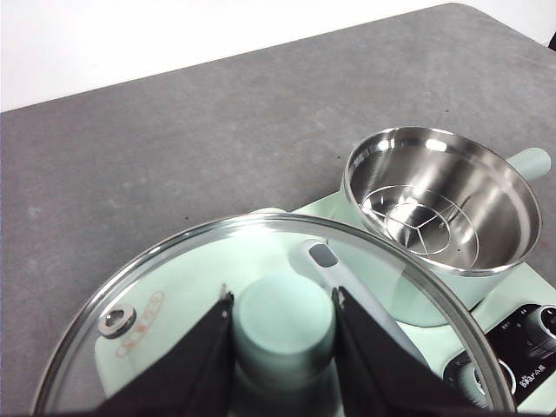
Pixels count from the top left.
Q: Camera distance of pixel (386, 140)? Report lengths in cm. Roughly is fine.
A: Depth: 36 cm.
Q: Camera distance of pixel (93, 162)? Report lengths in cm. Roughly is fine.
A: Depth: 50 cm.
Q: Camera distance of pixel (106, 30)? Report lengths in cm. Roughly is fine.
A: Depth: 55 cm.
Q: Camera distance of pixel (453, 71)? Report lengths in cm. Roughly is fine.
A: Depth: 71 cm.
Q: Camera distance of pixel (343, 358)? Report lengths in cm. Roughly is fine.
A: Depth: 11 cm.
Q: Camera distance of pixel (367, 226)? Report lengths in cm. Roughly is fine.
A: Depth: 29 cm.
